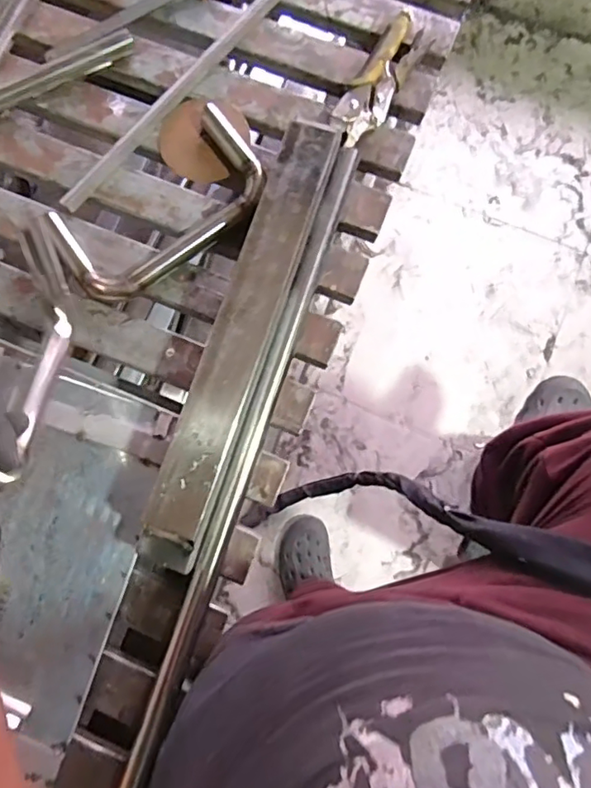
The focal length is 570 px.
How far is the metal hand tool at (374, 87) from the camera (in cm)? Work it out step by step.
Opposite edges: (413, 25), (342, 141)
Actual span across the view ~ 15.0 cm
Span in the image = sqrt((413 - 342)**2 + (141 - 25)**2) = 136 px
Depth = focal length * actual span / span in the image = 570 * 15.0 / 136 = 62.9 cm
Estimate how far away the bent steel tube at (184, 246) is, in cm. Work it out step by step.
Opposite edges: (69, 272), (250, 144)
Actual span across the view ~ 23.5 cm
Span in the image = sqrt((250 - 69)**2 + (272 - 144)**2) = 222 px
Depth = focal length * actual span / span in the image = 570 * 23.5 / 222 = 60.3 cm
